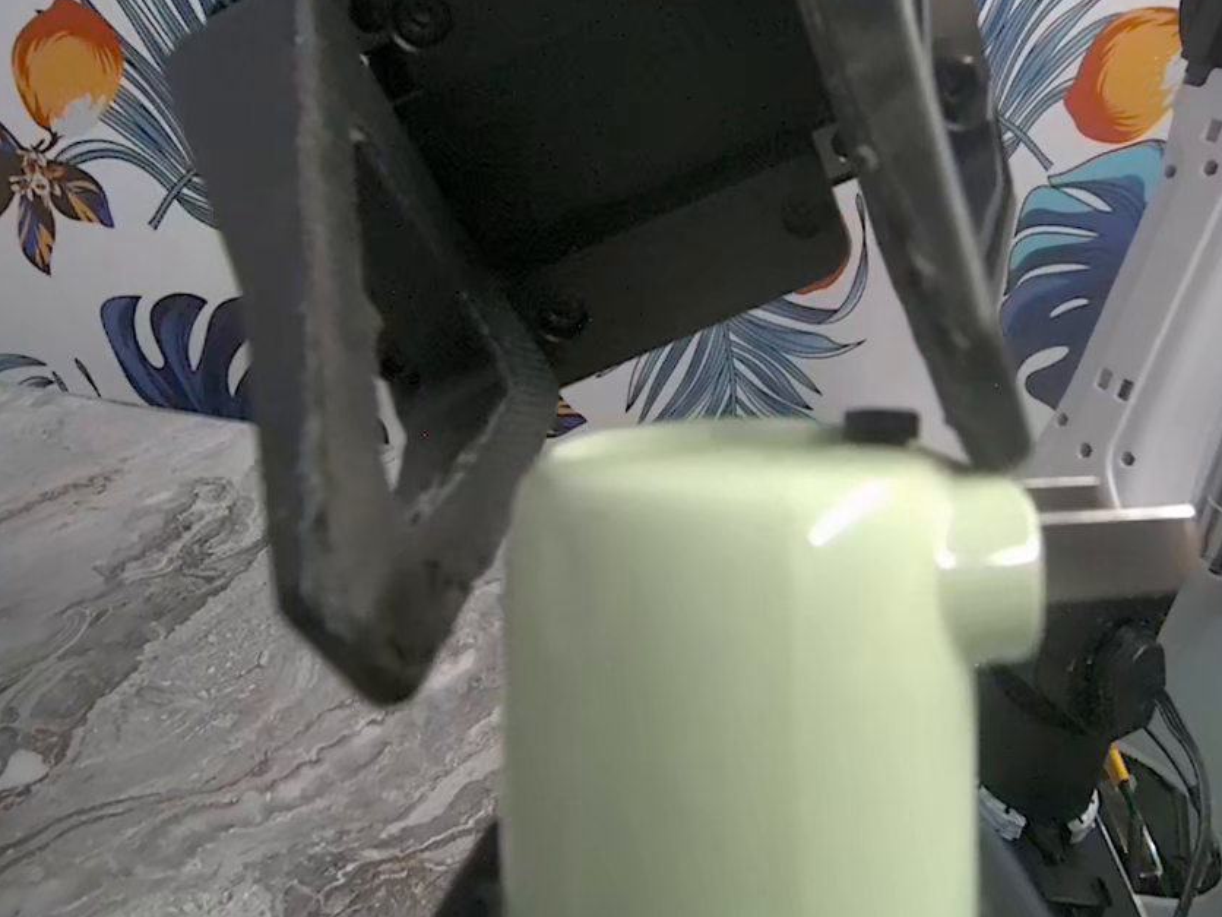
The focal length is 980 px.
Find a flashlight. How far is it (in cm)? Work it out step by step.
Location: (733, 786)
Edges: (501, 831), (977, 843)
Apparent span = √((977 − 501)² + (843 − 831)²) = 476 px
Actual span ≈ 3.4 cm
Depth = focal length × actual span ÷ apparent span = 980 × 3.4 ÷ 476 = 7.0 cm
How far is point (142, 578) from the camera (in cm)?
51.3
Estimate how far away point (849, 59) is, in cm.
10.2
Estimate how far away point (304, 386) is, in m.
0.085
